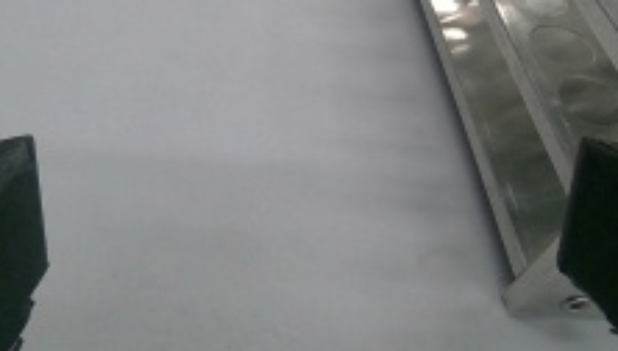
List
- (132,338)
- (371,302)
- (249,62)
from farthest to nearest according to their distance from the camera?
(249,62), (371,302), (132,338)

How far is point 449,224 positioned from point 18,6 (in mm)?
175

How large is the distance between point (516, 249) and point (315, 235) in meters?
0.06

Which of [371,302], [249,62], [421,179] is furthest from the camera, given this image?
[249,62]

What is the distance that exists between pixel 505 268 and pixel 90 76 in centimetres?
14.7

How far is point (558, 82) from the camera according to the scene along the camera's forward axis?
0.17 m

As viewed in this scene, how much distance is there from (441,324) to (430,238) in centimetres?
2.8

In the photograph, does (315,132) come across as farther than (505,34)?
Yes

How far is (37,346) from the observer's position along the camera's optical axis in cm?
14.0

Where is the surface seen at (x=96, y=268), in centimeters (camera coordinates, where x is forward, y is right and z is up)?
(15.6, -5.7, -2.5)

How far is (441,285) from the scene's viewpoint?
17.7 cm

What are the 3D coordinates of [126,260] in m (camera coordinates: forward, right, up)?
(0.160, -0.049, -0.023)

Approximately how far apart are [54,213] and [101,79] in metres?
0.06

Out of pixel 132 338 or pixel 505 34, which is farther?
pixel 505 34

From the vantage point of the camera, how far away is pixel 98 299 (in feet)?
0.49

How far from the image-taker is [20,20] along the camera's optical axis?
214 mm

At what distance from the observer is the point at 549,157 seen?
0.570ft

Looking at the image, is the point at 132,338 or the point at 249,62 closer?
the point at 132,338

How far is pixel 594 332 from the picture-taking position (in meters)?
0.18

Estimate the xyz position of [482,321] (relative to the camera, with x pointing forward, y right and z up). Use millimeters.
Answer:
(171, 46, -40)

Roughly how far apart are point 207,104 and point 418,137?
0.241ft

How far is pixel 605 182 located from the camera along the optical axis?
0.09 meters

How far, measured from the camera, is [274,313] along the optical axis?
160mm
